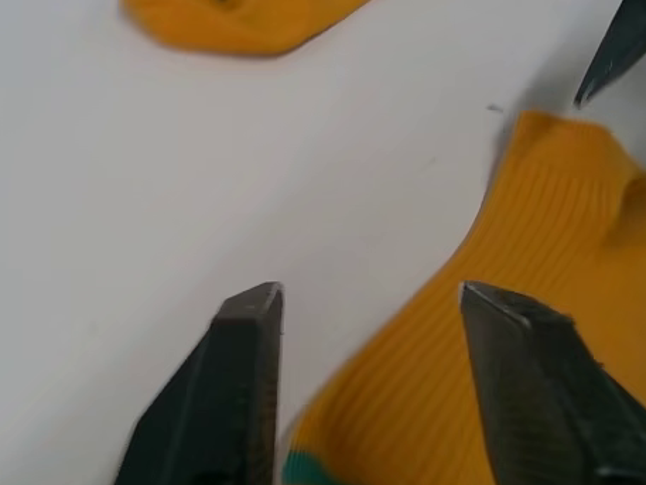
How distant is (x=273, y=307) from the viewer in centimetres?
8.9

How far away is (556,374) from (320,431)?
78 millimetres

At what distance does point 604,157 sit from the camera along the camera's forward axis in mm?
213

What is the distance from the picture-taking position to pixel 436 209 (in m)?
0.189

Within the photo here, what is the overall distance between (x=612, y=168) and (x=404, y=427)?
13.7cm

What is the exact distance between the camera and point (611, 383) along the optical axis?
6.6 cm

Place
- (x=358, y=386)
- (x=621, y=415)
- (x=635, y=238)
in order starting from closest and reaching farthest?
(x=621, y=415) < (x=358, y=386) < (x=635, y=238)

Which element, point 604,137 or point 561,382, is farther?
point 604,137

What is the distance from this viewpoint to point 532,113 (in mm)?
224

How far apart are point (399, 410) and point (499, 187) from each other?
9.9cm

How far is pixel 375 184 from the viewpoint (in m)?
0.191

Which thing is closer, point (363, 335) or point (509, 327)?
point (509, 327)

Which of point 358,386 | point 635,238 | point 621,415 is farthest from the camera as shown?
point 635,238

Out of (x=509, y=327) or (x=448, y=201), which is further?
(x=448, y=201)

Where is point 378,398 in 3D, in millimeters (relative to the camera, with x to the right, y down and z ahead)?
(14, 39, 141)

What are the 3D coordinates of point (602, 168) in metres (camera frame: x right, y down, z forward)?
(0.106, -0.028, 0.209)

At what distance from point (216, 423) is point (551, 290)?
14.3cm

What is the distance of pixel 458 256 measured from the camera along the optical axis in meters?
0.182

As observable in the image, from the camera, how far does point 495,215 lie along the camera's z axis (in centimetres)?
19.4

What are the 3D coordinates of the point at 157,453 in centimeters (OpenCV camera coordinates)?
(-1.8, 2.3, 6.1)

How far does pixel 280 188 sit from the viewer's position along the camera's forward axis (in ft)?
0.596

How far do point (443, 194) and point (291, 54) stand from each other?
3.32 inches

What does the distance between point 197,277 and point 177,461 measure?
0.101 metres
